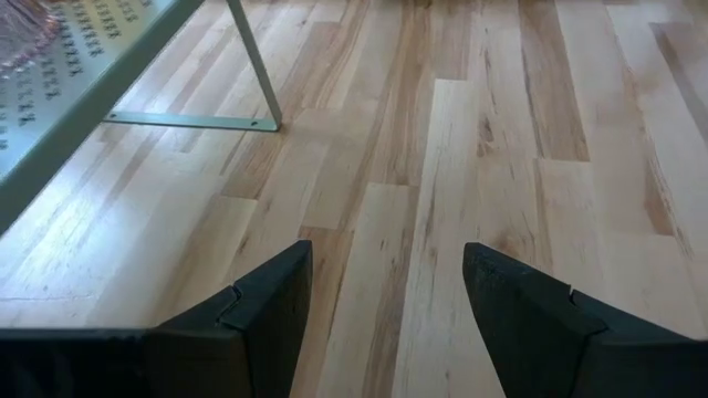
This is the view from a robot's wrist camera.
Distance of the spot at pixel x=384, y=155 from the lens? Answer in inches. 12.7 in
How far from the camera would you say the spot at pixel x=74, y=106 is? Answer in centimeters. 14.9 cm
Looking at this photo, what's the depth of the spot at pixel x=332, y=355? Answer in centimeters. 22.5 cm
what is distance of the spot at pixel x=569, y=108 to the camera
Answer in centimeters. 33.3 cm
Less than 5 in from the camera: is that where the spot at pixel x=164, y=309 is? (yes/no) no
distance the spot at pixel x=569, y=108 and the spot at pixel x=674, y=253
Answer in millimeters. 155 mm
